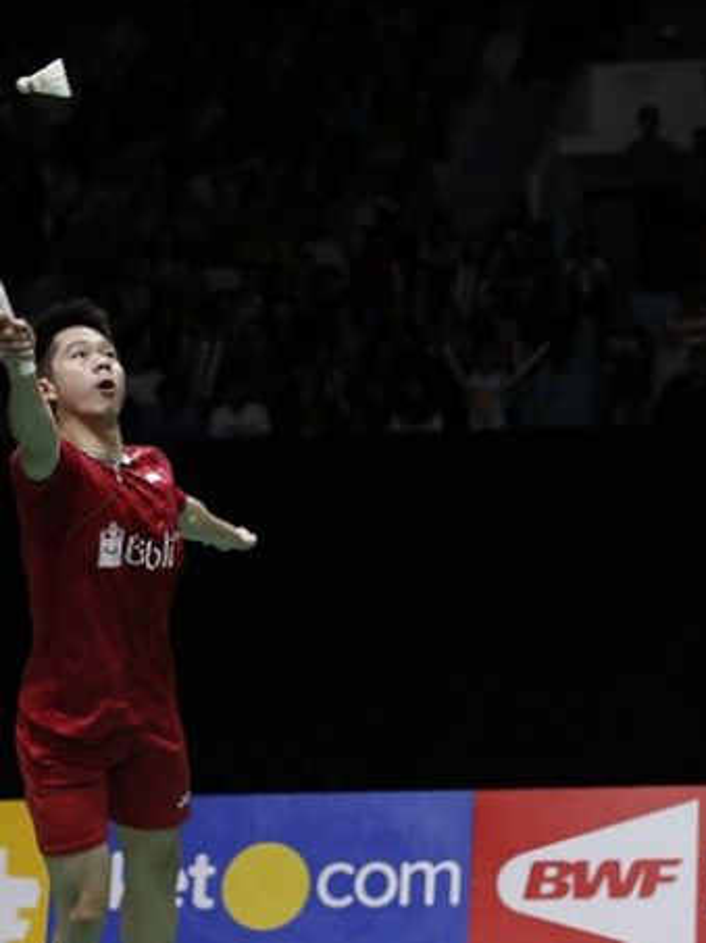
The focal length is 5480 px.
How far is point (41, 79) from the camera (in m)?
12.333
